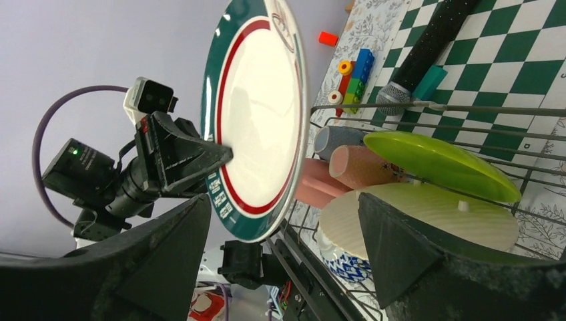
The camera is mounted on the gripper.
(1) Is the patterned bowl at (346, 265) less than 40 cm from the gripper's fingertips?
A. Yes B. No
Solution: A
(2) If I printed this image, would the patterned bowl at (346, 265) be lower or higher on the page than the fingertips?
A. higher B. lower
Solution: B
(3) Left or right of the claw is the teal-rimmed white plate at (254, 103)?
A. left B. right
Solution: A
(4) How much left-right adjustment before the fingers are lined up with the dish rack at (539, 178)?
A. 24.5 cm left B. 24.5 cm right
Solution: B
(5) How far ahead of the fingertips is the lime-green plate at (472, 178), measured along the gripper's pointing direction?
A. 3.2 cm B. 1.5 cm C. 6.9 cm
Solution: C
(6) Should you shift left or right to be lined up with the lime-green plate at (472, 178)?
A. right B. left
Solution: A
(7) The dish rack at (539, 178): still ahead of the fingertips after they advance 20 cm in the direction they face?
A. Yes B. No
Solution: B
